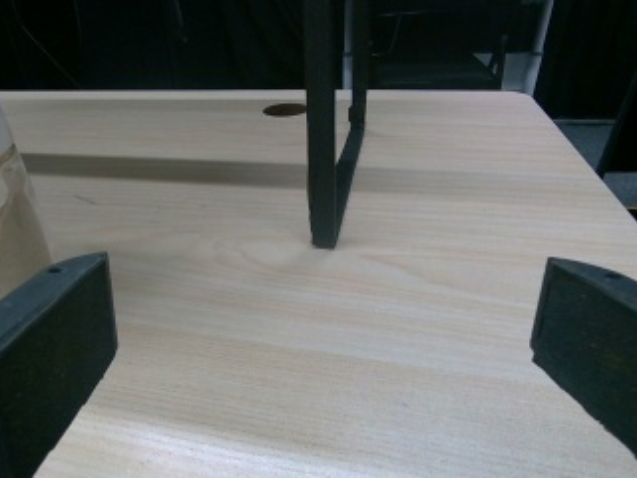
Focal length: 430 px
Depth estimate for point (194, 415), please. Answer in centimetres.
The depth is 16.9 centimetres.
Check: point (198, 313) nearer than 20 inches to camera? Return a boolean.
True
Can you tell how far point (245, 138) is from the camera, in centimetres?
I'd say 44.4 centimetres.
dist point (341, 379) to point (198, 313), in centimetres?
Close to 8.2 centimetres.
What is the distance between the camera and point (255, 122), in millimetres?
Roughly 489 millimetres from the viewpoint.
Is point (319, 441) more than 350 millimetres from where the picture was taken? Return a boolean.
False
